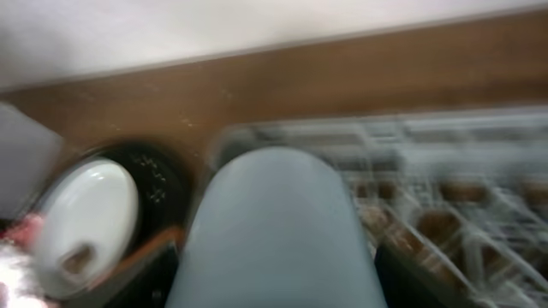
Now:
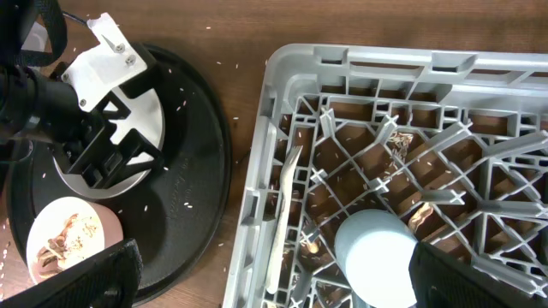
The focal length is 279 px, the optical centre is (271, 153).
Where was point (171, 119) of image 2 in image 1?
[144, 207]
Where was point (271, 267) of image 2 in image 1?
out of view
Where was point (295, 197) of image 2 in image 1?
hidden
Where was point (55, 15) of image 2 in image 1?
moved
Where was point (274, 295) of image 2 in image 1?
out of view
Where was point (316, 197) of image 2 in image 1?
hidden
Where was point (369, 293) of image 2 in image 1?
out of view
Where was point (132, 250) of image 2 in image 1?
on the gripper
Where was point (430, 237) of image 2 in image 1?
out of view
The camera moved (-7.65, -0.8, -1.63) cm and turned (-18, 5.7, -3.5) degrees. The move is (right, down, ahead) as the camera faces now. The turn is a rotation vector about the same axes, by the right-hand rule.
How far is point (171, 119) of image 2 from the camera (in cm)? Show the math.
Match in image 1: (144, 207)
Lens distortion: small
Without the rotation = (144, 207) rotated by (18, -5.7, 3.5) degrees = (109, 110)
Shift in x = 109 - 171 = -62 px
Pixels from centre = 109 - 271 = -162 px
Depth = (focal length · move right - pixels from centre · move ahead) / shift = (279 · (-7.65) - (-162) · (-1.63)) / (-62) = (-2134.35 - 264.06) / (-62) = -2398.41 / (-62) = 38.7 cm
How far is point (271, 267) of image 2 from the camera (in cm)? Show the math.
Match in image 1: out of view, so can't triangulate
Depth ≈ 29.5 cm
